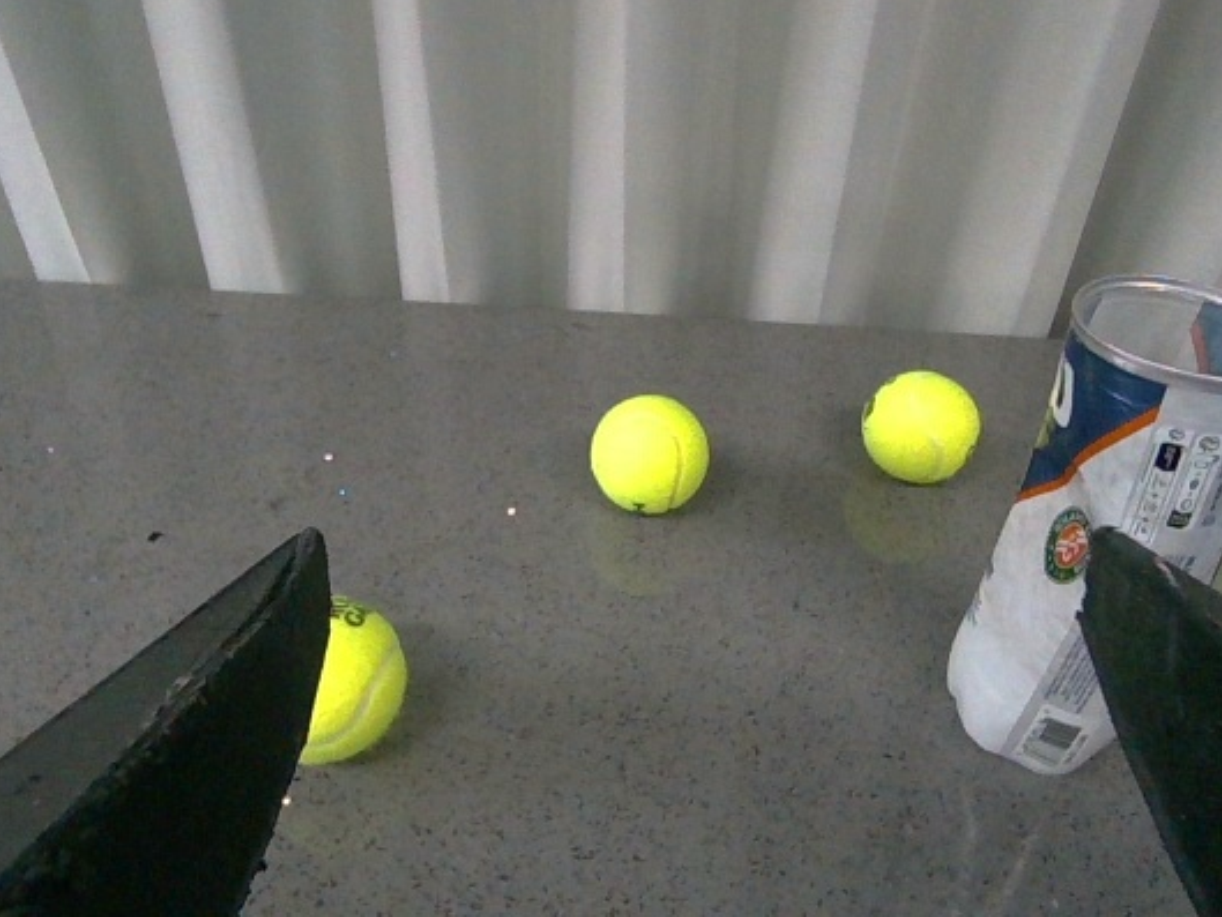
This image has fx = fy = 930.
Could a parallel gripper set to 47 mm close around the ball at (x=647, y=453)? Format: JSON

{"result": false}

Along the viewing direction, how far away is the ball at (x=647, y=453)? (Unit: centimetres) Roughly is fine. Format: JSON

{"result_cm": 50}

